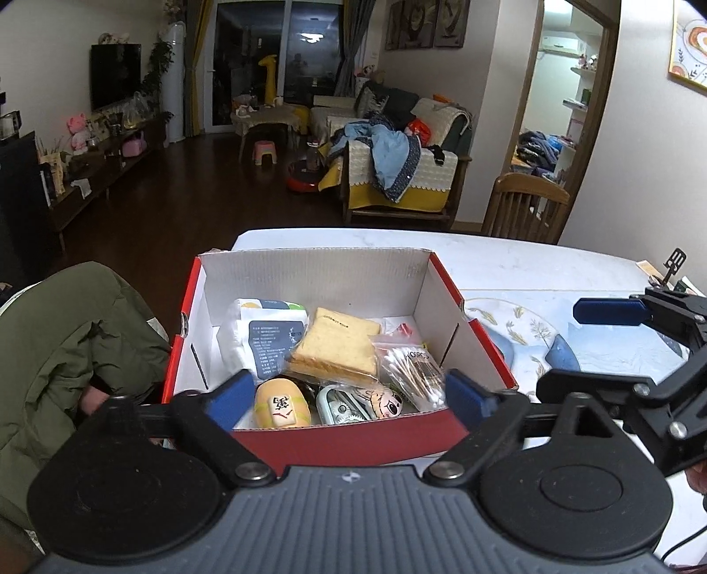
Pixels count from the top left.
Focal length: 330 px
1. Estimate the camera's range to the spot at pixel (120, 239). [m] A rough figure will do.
That's 1.8 metres.
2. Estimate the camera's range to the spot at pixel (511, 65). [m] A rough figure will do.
That's 1.6 metres.
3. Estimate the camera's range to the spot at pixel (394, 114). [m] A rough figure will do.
That's 2.3 metres.
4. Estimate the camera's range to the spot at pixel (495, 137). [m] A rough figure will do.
That's 2.0 metres.
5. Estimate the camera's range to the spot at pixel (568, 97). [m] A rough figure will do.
That's 2.7 metres.
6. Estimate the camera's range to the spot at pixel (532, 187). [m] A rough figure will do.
That's 1.2 metres.
